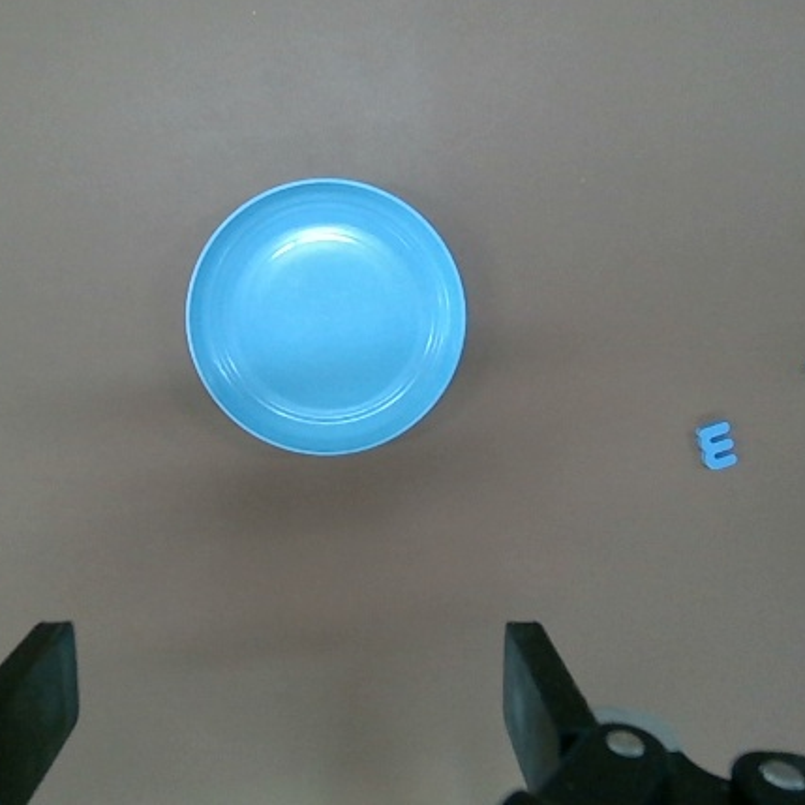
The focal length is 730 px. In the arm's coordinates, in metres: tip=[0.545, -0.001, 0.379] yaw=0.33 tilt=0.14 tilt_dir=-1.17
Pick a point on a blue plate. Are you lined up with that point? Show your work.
Blue plate: at (325, 303)
Where the gripper would land: (317, 331)
Error right in the image ≈ 0.007 m
Error up in the image ≈ 0.020 m
Image right, in the arm's axes = (cos(yaw), sin(yaw)) = (cos(0.33), sin(0.33)) = (0.946, 0.324)
Image up, in the arm's axes = (-sin(yaw), cos(yaw)) = (-0.324, 0.946)
Move = error right × image right + error up × image up = 0.007 × (0.946, 0.324) + 0.020 × (-0.324, 0.946) = (0.000, 0.021) m
Target = tip + move = (0.545, -0.001) + (0.000, 0.021) = (0.545, 0.020) m
Length of the move = √(0.000² + 0.021²) = 0.021 m
Lined up (within 0.02 m)? 0.021 ≥ 0.02, so no
